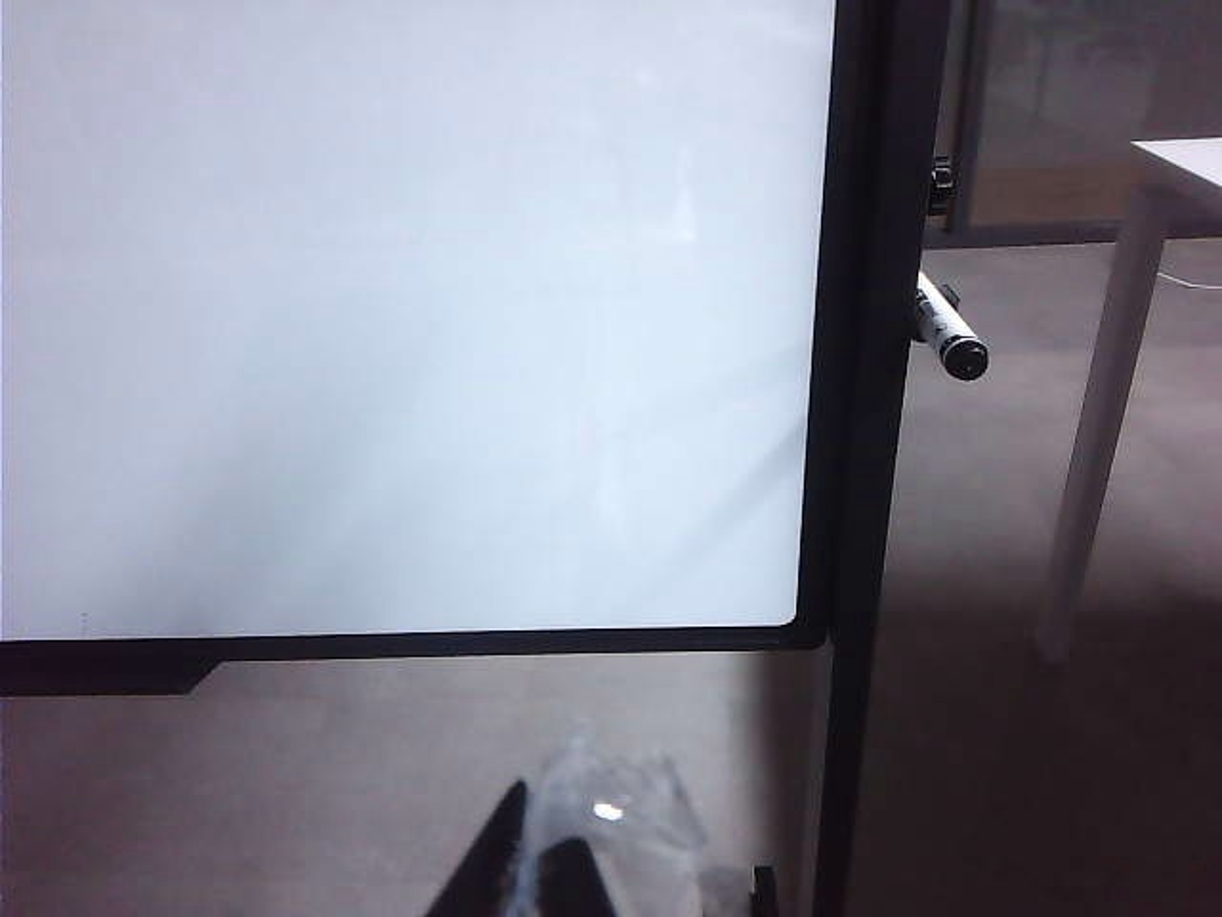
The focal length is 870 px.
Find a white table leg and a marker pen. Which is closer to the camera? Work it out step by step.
White table leg: at (1108, 383), depth ≈ 115.6 cm
Marker pen: at (951, 329), depth ≈ 35.4 cm
Depths: 35.4 < 115.6
Closer to the camera: marker pen
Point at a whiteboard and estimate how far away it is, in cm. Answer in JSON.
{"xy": [401, 306], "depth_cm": 37.3}
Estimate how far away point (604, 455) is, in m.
0.41
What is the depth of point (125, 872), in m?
1.14
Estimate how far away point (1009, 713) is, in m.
1.30
